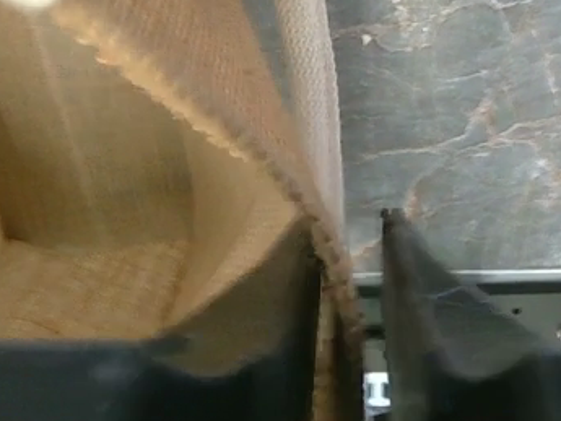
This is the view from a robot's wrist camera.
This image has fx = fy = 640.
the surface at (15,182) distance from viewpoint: 35.2 cm
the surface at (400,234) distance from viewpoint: 12.0 cm
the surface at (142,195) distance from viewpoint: 35.8 cm
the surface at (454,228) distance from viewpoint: 36.9 cm
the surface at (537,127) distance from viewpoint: 32.4 cm
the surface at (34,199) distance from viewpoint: 35.6 cm
